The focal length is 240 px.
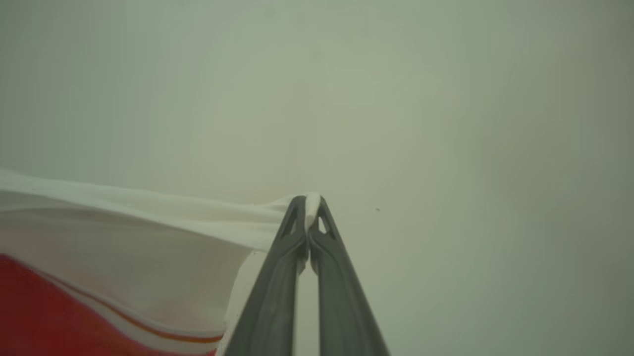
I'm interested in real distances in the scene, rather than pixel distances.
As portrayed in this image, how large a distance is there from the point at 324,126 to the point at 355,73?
11.3 cm

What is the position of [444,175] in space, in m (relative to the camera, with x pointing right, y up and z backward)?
(0.213, 0.037, -0.407)

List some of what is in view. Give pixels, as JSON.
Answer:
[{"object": "garment", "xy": [99, 247]}]

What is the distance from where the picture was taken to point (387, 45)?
1.431ft

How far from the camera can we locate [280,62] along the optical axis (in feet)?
1.433

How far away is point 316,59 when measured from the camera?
17.44 inches

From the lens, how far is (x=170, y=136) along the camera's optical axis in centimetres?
40.2

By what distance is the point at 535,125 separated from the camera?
0.406 m

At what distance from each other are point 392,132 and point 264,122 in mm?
225

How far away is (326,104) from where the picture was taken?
17.29 inches

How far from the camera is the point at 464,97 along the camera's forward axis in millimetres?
422

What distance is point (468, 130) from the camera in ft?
1.376

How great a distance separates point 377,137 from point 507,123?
0.224 m

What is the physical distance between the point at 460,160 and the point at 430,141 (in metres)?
0.060

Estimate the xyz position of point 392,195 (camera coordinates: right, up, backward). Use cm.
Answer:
(12.6, 0.4, -40.8)
